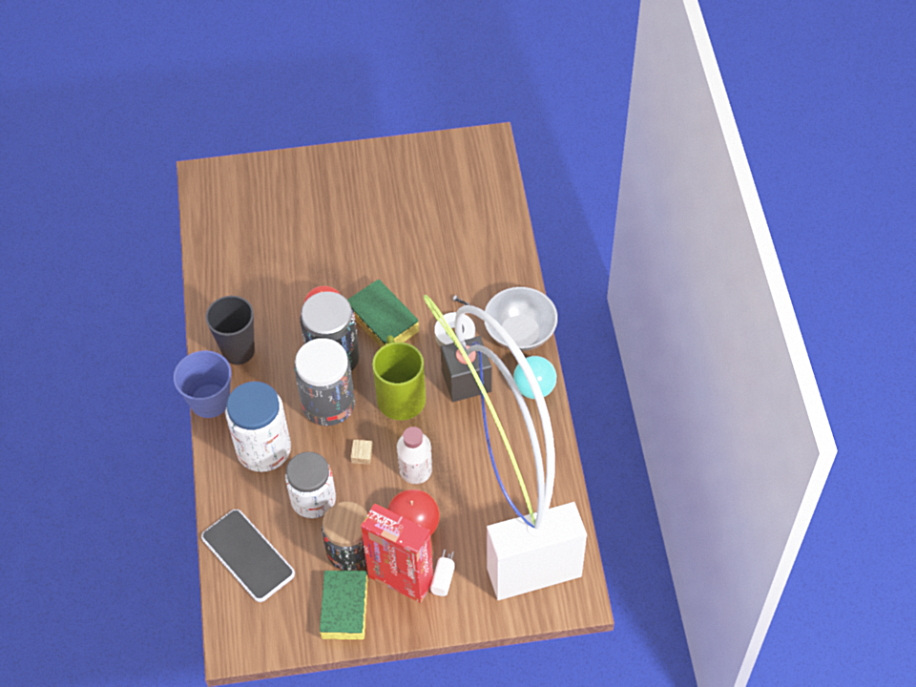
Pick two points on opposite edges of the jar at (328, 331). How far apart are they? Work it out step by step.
Real span ≈ 8.2 cm
Edges: (302, 335), (355, 329)
Span in the image = sqrt((355 - 302)^2 + (335 - 329)^2) = 53 px
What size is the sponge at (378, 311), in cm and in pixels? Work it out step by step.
Real span ≈ 11.3 cm
Edges: (359, 291), (405, 340)
Span in the image = sqrt((405 - 359)^2 + (340 - 291)^2) = 67 px
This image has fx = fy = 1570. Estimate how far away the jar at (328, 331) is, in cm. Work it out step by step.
Distance = focal length * real span / span in the image = 1570 * 8.2 / 53 = 242.9 cm
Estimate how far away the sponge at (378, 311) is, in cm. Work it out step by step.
Distance = focal length * real span / span in the image = 1570 * 11.3 / 67 = 264.8 cm
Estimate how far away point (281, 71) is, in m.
3.70
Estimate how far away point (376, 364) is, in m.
2.42
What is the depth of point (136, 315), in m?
3.33
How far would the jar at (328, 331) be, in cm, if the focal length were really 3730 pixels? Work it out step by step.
Distance = focal length * real span / span in the image = 3730 * 8.2 / 53 = 577.1 cm
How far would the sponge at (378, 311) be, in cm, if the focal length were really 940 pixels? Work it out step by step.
Distance = focal length * real span / span in the image = 940 * 11.3 / 67 = 158.5 cm
